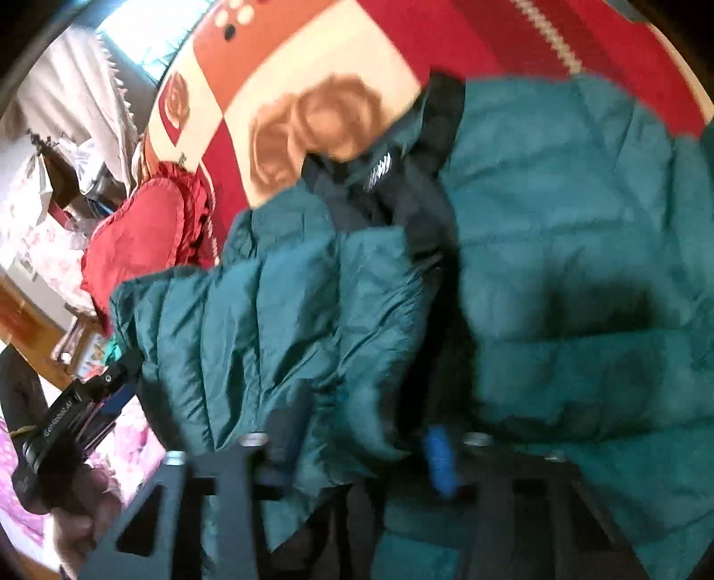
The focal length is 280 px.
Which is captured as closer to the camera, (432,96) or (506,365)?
(506,365)

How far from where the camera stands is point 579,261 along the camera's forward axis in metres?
0.097

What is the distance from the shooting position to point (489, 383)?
110mm

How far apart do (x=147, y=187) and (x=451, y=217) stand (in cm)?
63.7

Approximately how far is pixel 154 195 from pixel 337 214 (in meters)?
0.511

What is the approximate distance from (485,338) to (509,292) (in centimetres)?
2.5

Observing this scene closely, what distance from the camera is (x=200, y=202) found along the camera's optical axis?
0.445m

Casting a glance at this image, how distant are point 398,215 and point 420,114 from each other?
0.296ft

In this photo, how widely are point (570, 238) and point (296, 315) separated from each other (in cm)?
14.0

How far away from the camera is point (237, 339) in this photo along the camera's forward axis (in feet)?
0.465

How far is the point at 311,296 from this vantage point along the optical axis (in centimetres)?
13.3

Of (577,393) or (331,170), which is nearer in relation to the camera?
(577,393)

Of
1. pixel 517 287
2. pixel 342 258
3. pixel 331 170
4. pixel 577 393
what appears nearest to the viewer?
pixel 577 393

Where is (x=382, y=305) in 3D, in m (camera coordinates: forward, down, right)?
(0.120, -0.004, 0.010)

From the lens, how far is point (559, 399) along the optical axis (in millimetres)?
90

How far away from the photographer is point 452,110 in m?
0.143

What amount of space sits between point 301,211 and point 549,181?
20.9cm

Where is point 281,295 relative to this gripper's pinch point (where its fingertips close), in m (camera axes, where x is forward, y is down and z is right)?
(0.012, -0.047, -0.042)

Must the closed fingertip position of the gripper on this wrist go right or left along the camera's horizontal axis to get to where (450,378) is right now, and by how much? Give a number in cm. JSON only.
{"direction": "right", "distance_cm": 4.1}

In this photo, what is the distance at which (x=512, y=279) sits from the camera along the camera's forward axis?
0.385 ft

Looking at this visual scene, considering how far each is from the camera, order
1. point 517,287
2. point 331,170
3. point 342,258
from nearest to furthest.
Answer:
1. point 517,287
2. point 342,258
3. point 331,170

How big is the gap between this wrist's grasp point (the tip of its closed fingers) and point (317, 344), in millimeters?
31

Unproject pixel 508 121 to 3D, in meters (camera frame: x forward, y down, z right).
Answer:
(0.121, -0.121, 0.094)

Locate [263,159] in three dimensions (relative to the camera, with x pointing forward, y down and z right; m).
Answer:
(0.291, -0.194, -0.119)

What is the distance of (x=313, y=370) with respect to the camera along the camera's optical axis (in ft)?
0.408

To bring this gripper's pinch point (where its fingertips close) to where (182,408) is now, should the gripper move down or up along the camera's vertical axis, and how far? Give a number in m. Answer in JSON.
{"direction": "down", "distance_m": 0.024}

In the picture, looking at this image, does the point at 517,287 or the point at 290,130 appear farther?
the point at 290,130
